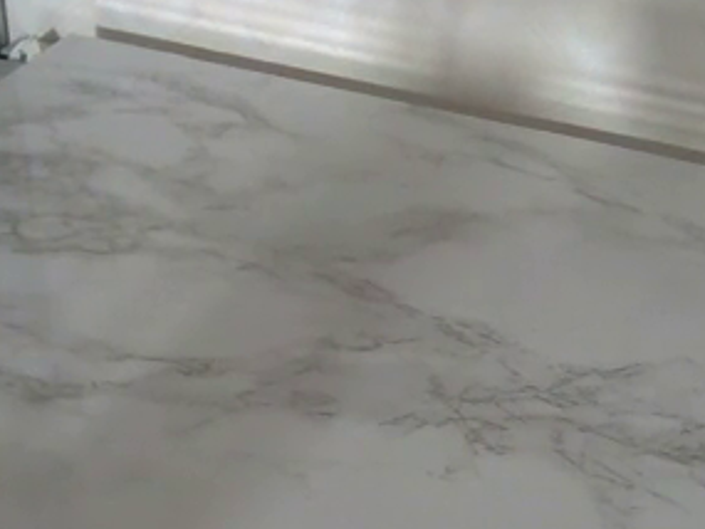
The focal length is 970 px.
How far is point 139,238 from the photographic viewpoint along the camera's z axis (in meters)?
0.35

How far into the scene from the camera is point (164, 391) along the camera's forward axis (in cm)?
28.6

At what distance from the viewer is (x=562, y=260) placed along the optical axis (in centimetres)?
36.8

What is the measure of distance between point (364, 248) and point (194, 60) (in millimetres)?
177

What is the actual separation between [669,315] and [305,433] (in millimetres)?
148

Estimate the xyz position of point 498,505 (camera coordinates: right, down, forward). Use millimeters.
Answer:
(40, 66, 258)

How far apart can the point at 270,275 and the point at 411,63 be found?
0.612 ft

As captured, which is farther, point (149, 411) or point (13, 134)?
point (13, 134)

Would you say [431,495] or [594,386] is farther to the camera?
[594,386]

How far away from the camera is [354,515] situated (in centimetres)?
25.1

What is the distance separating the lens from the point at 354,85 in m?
0.50

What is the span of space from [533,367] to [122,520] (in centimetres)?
13.9

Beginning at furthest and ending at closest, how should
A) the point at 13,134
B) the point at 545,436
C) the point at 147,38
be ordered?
the point at 147,38
the point at 13,134
the point at 545,436

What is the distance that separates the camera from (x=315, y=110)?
0.46 m

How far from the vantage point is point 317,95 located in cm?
47.3

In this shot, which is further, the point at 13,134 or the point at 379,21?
the point at 379,21

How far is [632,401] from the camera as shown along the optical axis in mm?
301

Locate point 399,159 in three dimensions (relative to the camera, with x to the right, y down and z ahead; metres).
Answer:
(0.021, -0.044, 0.425)

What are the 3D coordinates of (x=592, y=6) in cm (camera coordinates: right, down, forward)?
(11.0, -11.8, 45.0)

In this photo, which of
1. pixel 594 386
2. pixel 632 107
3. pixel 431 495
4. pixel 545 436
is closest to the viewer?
pixel 431 495

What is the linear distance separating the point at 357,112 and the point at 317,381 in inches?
7.73

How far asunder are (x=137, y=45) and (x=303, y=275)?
22.9 centimetres

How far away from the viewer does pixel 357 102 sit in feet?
1.54
